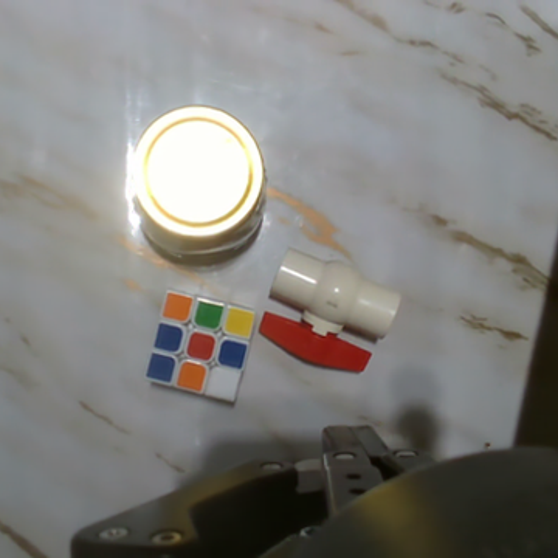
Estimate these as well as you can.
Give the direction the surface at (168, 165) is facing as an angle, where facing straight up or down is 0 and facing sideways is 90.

5 deg

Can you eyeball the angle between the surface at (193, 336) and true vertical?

89 deg

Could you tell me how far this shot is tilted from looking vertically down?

6 deg

